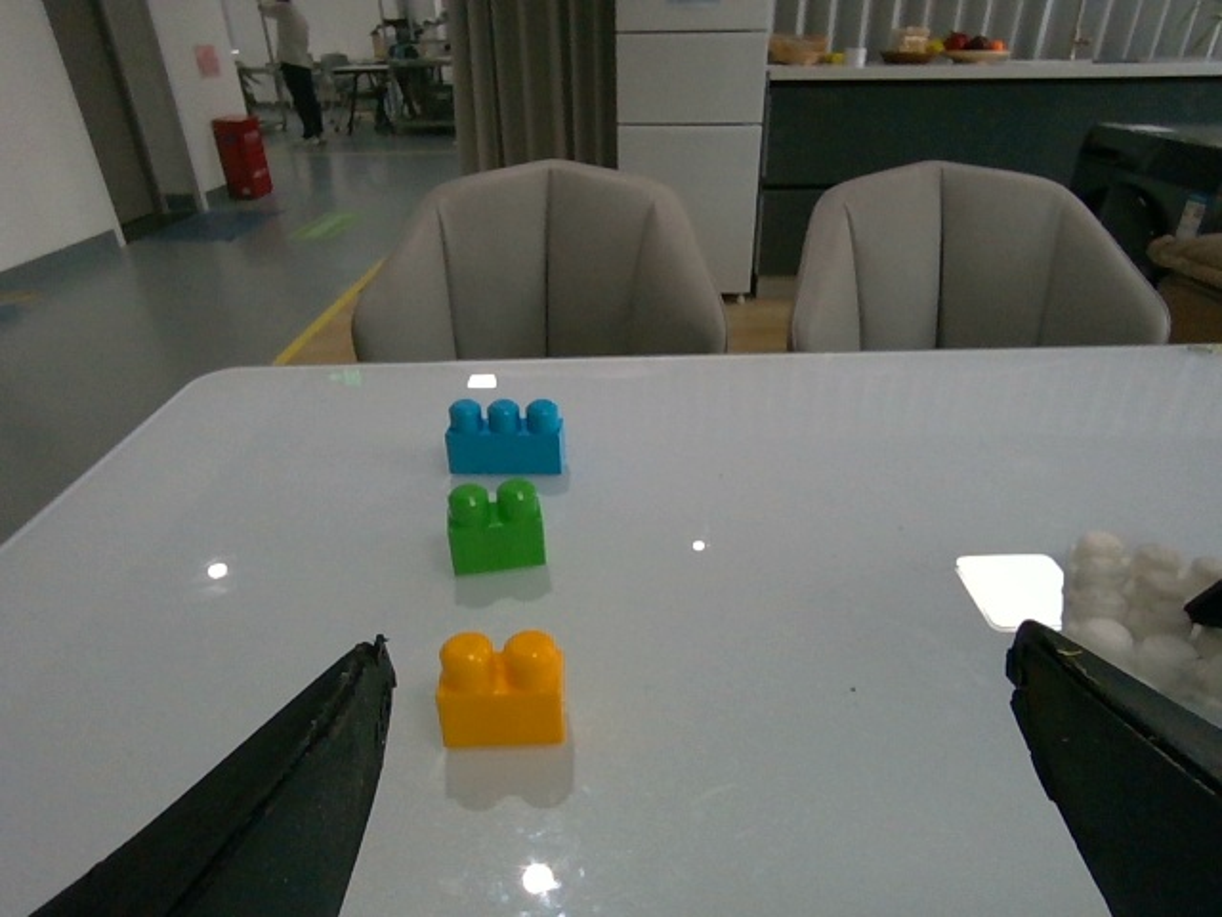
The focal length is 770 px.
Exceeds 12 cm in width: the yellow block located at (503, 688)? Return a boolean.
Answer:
false
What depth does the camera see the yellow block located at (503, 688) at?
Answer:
~37.8 cm
